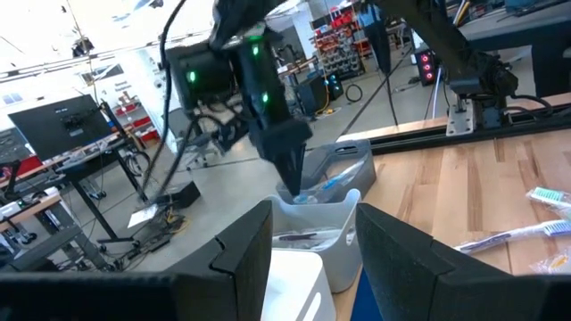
The depth of the toothbrush at (551,227) is 13 inches.
Horizontally, the toothbrush at (551,227) is offset from the gripper to the right.
